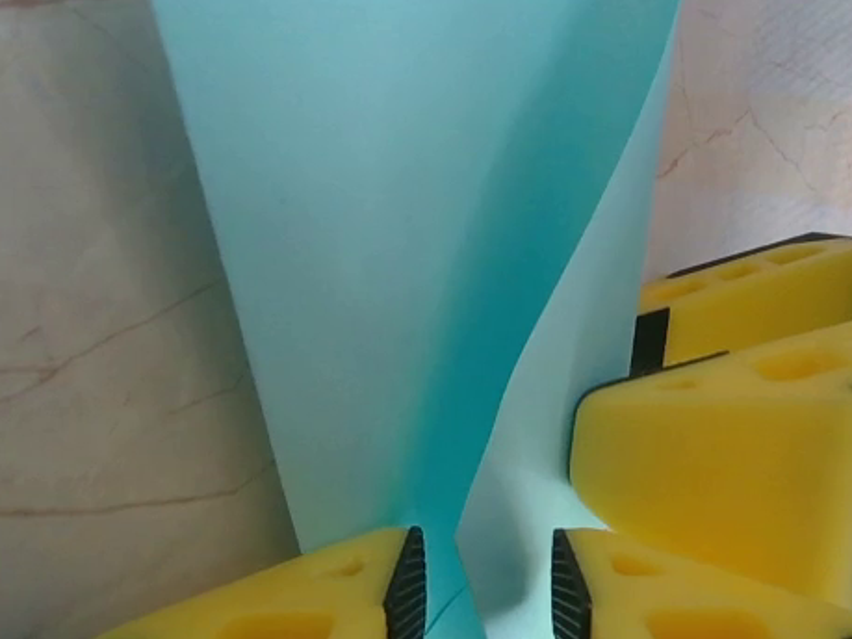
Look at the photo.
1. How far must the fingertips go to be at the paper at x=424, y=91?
roughly 2.3 inches
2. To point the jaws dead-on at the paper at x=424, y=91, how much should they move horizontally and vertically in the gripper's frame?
0.3 inches left and 2.2 inches up
